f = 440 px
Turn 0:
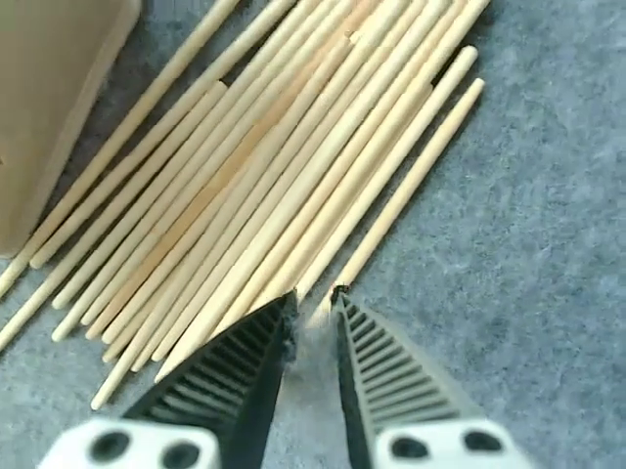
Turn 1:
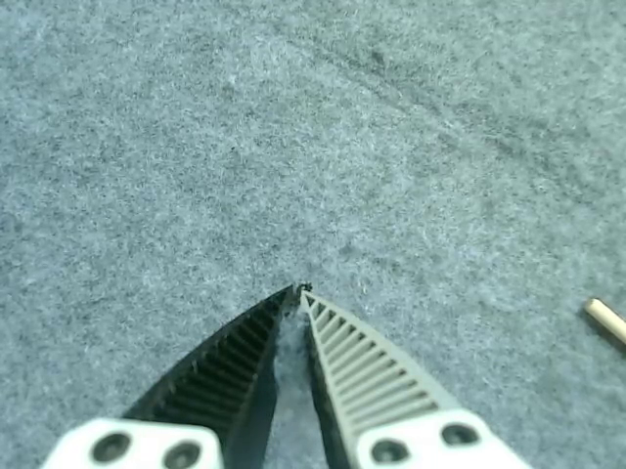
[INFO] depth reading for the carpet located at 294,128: 0.18 m.
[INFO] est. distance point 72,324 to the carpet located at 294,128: 0.11 m.
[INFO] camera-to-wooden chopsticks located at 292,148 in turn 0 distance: 0.17 m.
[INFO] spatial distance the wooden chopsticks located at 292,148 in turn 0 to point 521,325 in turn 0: 0.11 m.
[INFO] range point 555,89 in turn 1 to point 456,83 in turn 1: 0.04 m.
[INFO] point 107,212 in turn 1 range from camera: 0.17 m.
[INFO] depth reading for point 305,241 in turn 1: 0.17 m.
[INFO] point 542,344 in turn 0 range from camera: 0.17 m.
